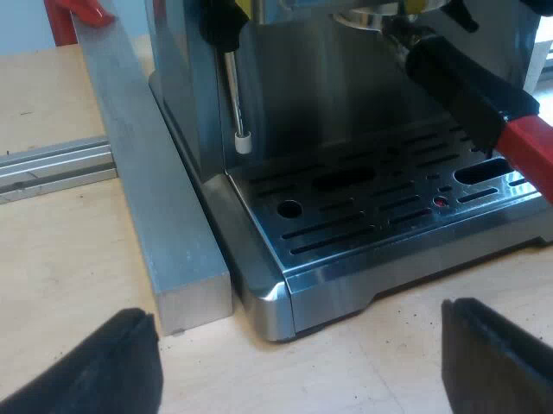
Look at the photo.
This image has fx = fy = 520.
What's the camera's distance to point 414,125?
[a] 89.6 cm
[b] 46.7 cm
[b]
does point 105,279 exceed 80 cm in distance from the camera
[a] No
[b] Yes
[a]
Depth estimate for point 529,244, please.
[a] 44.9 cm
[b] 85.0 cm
[a]
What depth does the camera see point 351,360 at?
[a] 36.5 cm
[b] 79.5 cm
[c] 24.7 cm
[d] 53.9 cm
[a]
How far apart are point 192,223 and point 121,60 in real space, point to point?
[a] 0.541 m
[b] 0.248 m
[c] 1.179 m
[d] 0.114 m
[b]
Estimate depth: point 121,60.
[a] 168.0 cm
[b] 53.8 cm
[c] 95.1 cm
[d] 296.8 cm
[b]
